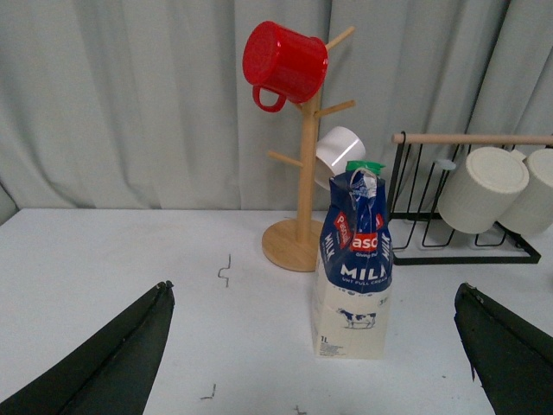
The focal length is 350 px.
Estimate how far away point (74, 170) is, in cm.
56.6
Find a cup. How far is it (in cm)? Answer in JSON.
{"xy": [285, 62], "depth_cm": 34.5}
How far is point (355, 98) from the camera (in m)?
0.494
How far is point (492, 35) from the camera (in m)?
0.472
